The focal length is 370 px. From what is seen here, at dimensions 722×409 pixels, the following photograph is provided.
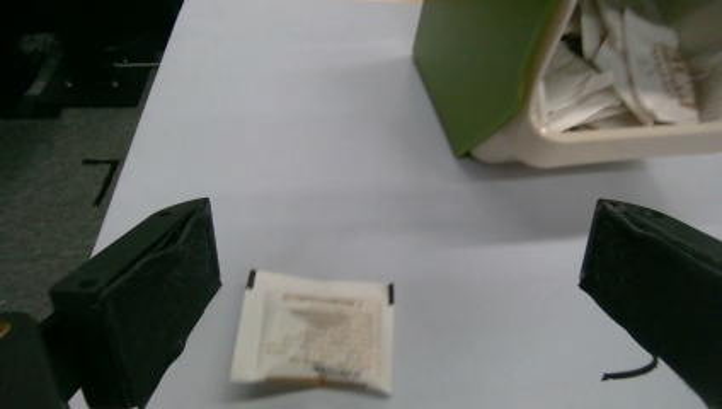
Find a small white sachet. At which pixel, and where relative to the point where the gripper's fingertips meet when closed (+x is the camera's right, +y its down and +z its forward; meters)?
[314,331], offset (-0.030, 0.046, 0.043)

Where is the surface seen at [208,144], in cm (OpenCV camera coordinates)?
(-9.4, -3.8, 22.8)

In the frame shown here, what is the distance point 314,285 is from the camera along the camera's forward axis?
17.5 centimetres

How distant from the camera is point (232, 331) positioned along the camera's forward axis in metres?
0.163

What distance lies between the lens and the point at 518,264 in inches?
7.71

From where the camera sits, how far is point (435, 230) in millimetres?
204

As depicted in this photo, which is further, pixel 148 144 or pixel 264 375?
pixel 148 144

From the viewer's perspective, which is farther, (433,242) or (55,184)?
(55,184)

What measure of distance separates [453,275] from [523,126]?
0.261ft

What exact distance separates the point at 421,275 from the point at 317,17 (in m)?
0.254

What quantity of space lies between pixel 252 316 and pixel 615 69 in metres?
0.217

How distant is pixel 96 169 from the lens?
3.286 ft

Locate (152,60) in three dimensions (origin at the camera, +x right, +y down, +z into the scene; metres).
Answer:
(-0.722, -0.500, 1.270)

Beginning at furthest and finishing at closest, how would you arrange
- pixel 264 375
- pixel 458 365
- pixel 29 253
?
pixel 29 253 > pixel 458 365 > pixel 264 375

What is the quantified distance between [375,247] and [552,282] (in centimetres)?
9.4

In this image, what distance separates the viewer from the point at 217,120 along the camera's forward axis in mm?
240

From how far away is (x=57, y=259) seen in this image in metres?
0.840

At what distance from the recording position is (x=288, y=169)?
221mm
